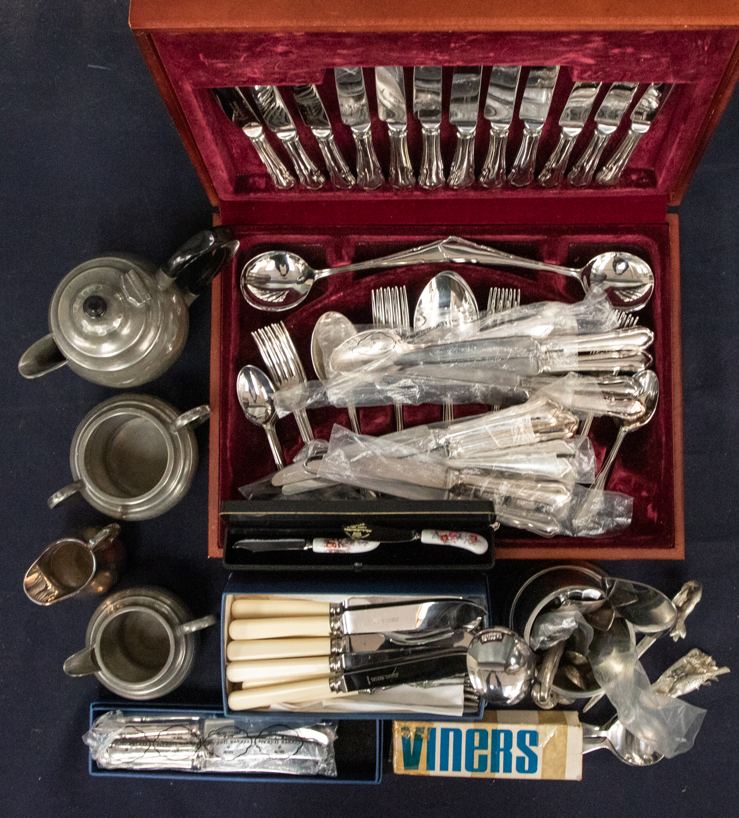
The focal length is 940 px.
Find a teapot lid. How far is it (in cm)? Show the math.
Position in the image: (106, 312)
Endpoints: (68, 358), (148, 263)
Size in the image = √((148 − 68)² + (358 − 263)²) = 124 px
True size ≈ 10.3 cm
Distance = focal length × true size ÷ size in the image = 940 × 10.3 ÷ 124 = 78.1 cm
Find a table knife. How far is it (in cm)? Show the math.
Position in the image: (498, 121)
Endpoints: (491, 186), (505, 65)
Size in the image = √((505 − 491)² + (186 − 65)²) = 122 px
True size ≈ 10.3 cm
Distance = focal length × true size ÷ size in the image = 940 × 10.3 ÷ 122 = 79.4 cm
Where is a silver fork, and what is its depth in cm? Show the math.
Position in the image: (392, 320)
Endpoints: (389, 287), (399, 431)
Size in the image = √((399 − 389)² + (431 − 287)²) = 144 px
True size ≈ 13.3 cm
Distance = focal length × true size ÷ size in the image = 940 × 13.3 ÷ 144 = 86.8 cm
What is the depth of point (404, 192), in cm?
86.5
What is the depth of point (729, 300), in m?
0.902
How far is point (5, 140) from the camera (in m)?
0.917
